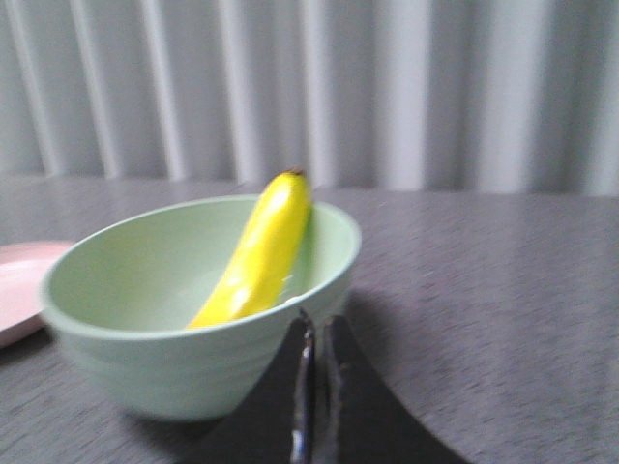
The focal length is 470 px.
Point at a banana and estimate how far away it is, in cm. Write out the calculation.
Position in the image: (250, 285)
Opposite edges: (236, 245), (288, 274)
Size in the image = sqrt((288 - 236)^2 + (274 - 245)^2) = 60 px
Physical size ≈ 4.3 cm
Depth = focal length * physical size / size in the image = 470 * 4.3 / 60 = 33.7 cm
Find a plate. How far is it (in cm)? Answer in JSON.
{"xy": [24, 261], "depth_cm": 50.7}
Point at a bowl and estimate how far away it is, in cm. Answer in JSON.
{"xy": [121, 295], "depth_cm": 35.4}
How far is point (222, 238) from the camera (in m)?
0.396
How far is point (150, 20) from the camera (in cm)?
71.4
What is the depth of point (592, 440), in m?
0.258
